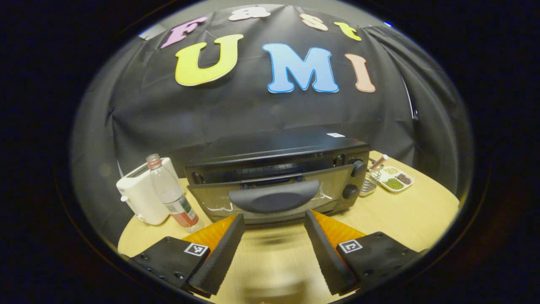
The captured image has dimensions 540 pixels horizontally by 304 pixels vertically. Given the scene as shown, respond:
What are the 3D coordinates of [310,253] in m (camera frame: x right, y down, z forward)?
(0.074, 0.203, 0.178)

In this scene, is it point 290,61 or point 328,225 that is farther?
point 290,61

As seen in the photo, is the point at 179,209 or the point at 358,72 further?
the point at 358,72

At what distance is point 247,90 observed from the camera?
20.64 inches

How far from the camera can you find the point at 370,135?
67.2cm

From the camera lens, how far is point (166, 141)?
0.528 metres

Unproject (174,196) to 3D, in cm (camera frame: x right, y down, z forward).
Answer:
(-18.2, 8.9, 19.7)

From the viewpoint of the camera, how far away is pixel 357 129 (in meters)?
0.649

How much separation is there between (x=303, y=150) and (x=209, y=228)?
0.538 ft

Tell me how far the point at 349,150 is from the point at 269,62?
0.584 metres

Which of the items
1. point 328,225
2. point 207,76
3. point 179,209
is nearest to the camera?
point 328,225

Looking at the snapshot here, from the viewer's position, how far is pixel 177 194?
8.05 inches

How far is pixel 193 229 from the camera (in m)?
0.229

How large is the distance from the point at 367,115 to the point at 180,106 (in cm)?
101.7

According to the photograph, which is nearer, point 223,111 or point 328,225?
point 328,225

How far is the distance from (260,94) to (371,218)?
0.636 m

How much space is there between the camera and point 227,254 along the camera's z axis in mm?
73

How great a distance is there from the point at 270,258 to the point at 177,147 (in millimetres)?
641

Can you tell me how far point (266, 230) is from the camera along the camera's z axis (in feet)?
0.826

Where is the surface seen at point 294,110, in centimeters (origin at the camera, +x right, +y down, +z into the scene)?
(11.2, -23.1, 57.8)

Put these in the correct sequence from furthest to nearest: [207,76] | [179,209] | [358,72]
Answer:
1. [358,72]
2. [207,76]
3. [179,209]

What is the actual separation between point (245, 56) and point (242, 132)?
0.434m

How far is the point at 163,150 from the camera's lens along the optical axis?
0.540 meters
